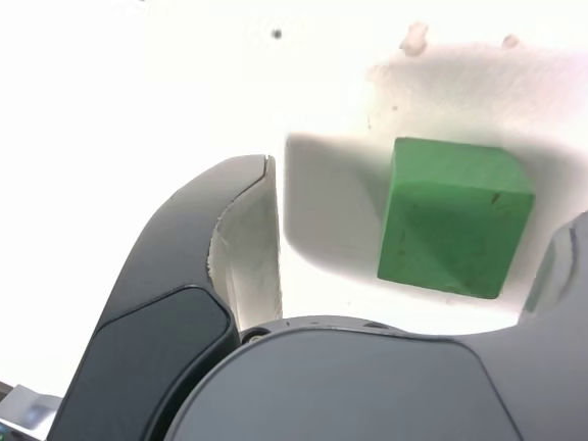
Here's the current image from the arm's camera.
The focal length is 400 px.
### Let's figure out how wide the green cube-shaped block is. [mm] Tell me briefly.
The real width of the green cube-shaped block is roughly 40 mm.

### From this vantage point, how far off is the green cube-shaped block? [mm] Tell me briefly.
From where the picture was taken, the green cube-shaped block is about 121 mm away.

